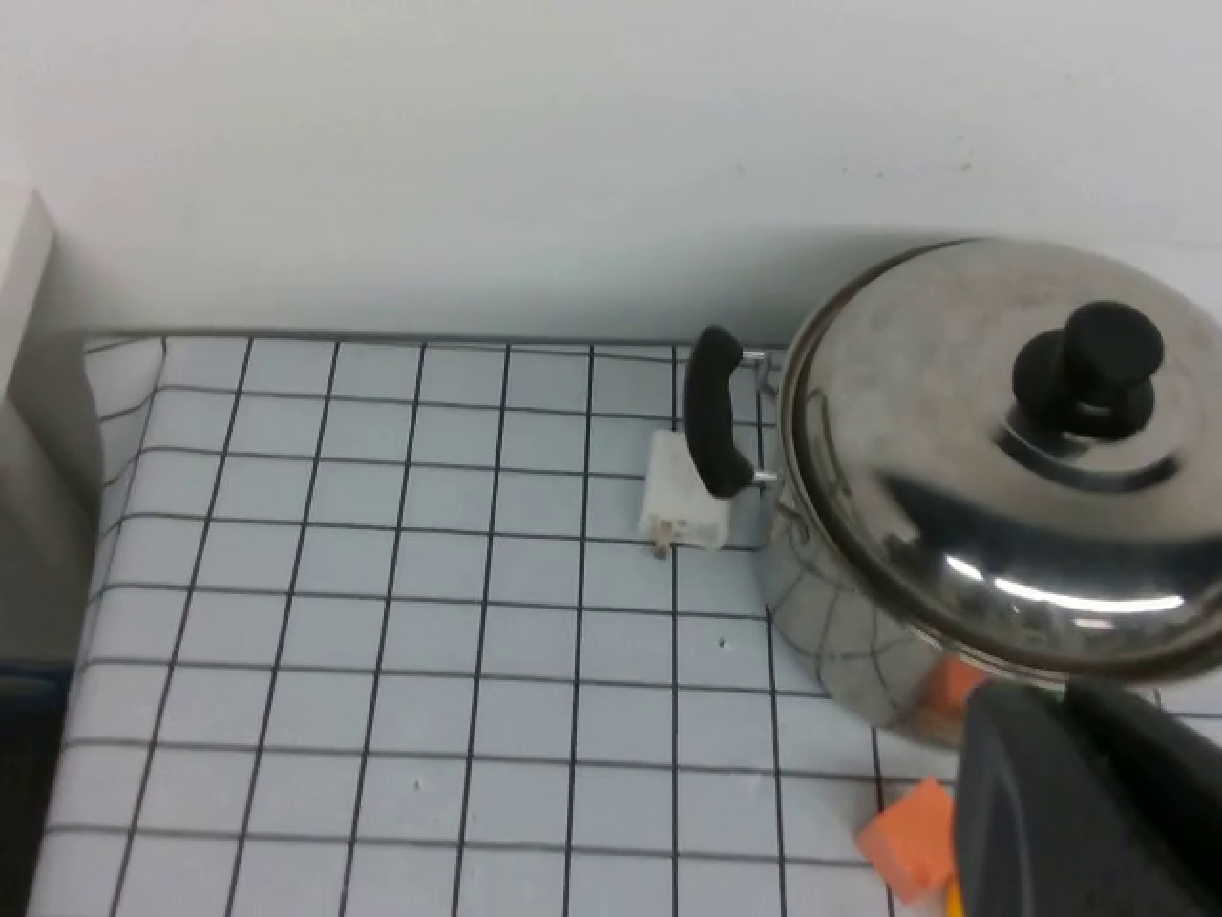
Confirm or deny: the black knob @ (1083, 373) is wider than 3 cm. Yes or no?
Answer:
Yes.
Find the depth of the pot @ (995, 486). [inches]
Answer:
17.5 in.
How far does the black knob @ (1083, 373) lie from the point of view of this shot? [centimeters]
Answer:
43.6 cm.
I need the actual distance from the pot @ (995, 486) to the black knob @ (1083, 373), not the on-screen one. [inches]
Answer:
2.1 in.
